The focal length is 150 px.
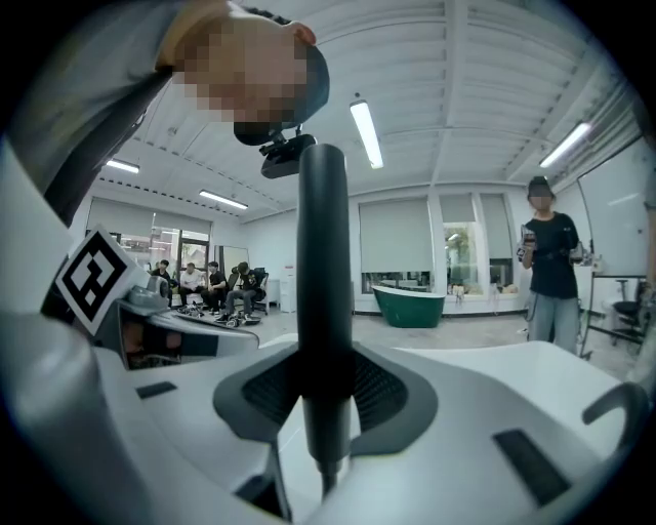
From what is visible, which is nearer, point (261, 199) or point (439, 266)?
point (439, 266)

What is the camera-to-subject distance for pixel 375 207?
3184 millimetres

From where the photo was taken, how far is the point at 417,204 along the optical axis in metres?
2.860

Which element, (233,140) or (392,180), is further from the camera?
(392,180)

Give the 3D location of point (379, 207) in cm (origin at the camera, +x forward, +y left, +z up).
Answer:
(315.1, -107.0, 124.6)

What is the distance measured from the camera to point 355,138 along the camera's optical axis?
181.5cm

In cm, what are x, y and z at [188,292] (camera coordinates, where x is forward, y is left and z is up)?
(296.8, 351.4, -68.8)

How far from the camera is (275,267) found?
410.7 cm

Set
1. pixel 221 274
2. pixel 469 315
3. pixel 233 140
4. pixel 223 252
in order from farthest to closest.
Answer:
pixel 223 252 → pixel 221 274 → pixel 469 315 → pixel 233 140

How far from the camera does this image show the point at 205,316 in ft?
8.377

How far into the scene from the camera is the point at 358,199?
329.1cm

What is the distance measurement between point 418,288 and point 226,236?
5257 mm

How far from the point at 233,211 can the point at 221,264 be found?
5.222 feet

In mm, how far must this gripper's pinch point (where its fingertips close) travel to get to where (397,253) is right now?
3239

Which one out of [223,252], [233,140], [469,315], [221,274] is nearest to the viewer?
[233,140]

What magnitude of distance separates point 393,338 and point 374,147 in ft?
8.300

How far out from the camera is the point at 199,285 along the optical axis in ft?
10.592

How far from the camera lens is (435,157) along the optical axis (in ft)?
6.362

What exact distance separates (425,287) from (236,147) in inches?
162.69

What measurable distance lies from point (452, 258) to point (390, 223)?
1463mm

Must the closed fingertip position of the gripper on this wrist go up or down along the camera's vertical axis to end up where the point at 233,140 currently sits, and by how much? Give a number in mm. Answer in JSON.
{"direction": "up", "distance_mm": 1795}

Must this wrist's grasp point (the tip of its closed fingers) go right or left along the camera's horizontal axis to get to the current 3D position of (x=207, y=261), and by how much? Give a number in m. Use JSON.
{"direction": "left", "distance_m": 3.519}

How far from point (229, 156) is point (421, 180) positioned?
3.462m

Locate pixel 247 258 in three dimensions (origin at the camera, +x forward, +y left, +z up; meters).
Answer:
(4.448, 2.581, 0.186)

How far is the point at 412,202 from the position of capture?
2894 mm

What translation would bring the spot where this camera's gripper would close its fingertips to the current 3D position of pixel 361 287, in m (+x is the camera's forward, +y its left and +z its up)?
(3.165, -0.672, -0.440)
